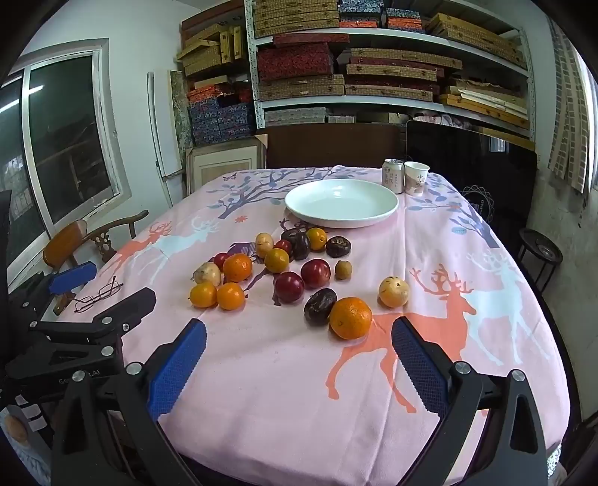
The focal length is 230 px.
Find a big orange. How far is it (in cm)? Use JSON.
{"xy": [350, 317], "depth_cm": 22.7}
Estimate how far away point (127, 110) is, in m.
0.916
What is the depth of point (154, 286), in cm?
33.8
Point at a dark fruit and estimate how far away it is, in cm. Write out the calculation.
Pixel: (316, 311)
Edge pixels: (312, 322), (327, 288)
Apparent size = √((327 - 312)² + (322 - 288)²) = 37 px
True size ≈ 4.4 cm
Distance from the camera = focal length × true size / apparent size = 230 × 4.4 / 37 = 27.4 cm
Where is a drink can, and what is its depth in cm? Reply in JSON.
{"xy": [393, 168], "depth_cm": 55.0}
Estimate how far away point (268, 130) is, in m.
1.317
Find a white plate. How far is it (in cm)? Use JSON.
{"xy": [331, 203], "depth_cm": 54.2}
